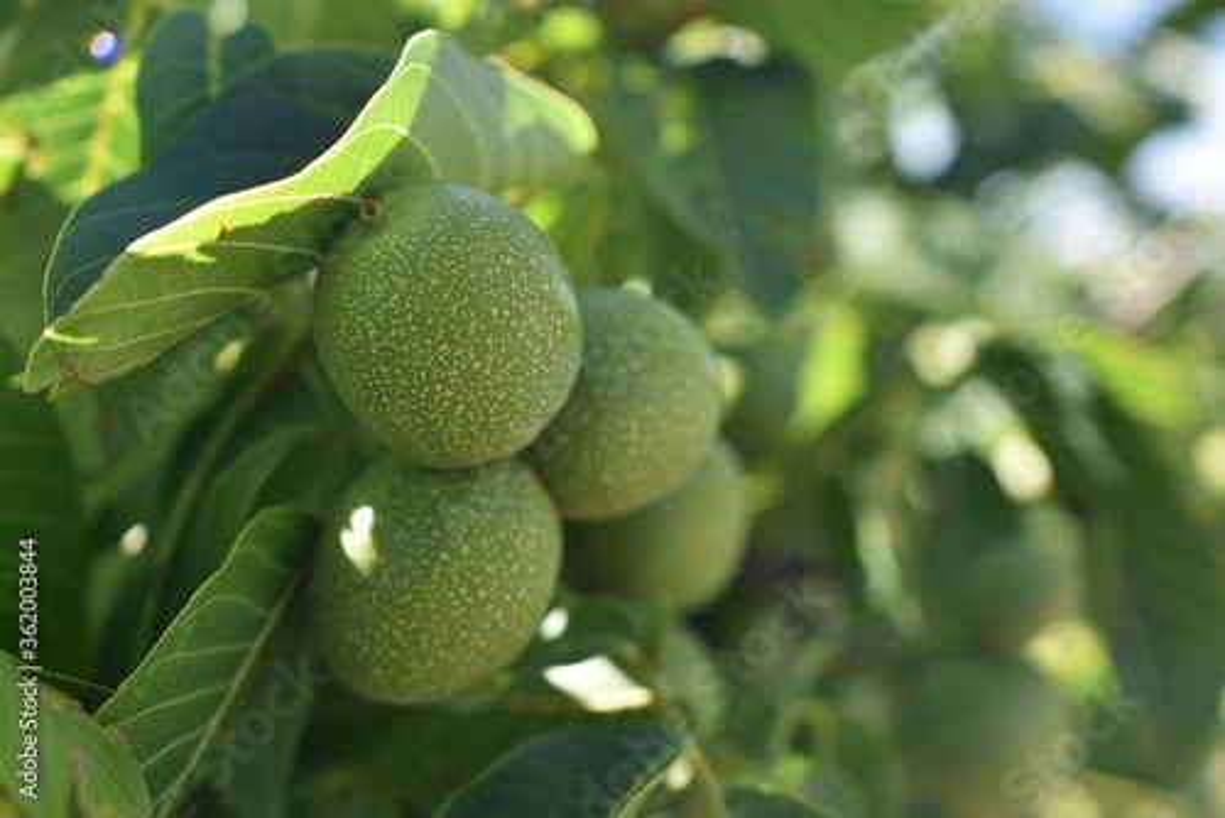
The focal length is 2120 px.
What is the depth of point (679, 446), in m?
0.393
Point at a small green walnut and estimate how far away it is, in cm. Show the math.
Pixel: (434, 576)
Endpoints: (331, 667), (537, 483)
Size in the image = √((537 − 331)² + (667 − 483)²) = 276 px
True size ≈ 4.7 cm
Depth = focal length × true size ÷ size in the image = 2120 × 4.7 ÷ 276 = 36.1 cm
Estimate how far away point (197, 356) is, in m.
0.397
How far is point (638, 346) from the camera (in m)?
0.388
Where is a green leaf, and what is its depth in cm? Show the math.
Pixel: (314, 209)
Endpoints: (30, 366), (545, 86)
Size in the image = √((545 − 30)² + (366 − 86)²) = 586 px
True size ≈ 9.3 cm
Depth = focal length × true size ÷ size in the image = 2120 × 9.3 ÷ 586 = 33.6 cm
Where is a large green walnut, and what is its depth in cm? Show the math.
Pixel: (449, 326)
Endpoints: (395, 192), (501, 456)
Size in the image = √((501 − 395)² + (456 − 192)²) = 284 px
True size ≈ 4.6 cm
Depth = focal length × true size ÷ size in the image = 2120 × 4.6 ÷ 284 = 34.3 cm
